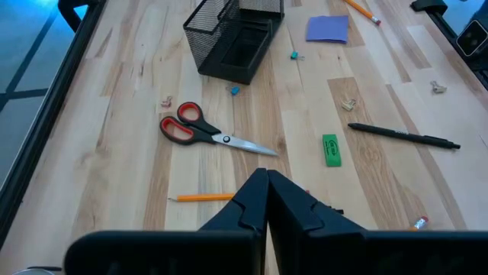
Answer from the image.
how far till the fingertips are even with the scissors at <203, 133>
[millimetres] 271 millimetres
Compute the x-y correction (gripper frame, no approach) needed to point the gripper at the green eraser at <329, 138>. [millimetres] right: 112 millimetres and down: 66 millimetres
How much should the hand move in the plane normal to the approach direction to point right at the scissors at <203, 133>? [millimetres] left: 76 millimetres and down: 68 millimetres
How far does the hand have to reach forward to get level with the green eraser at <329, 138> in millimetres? 243 millimetres
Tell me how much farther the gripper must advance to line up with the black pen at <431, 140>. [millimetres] 224 millimetres
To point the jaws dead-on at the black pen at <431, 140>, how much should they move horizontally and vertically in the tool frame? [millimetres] right: 248 millimetres and down: 63 millimetres
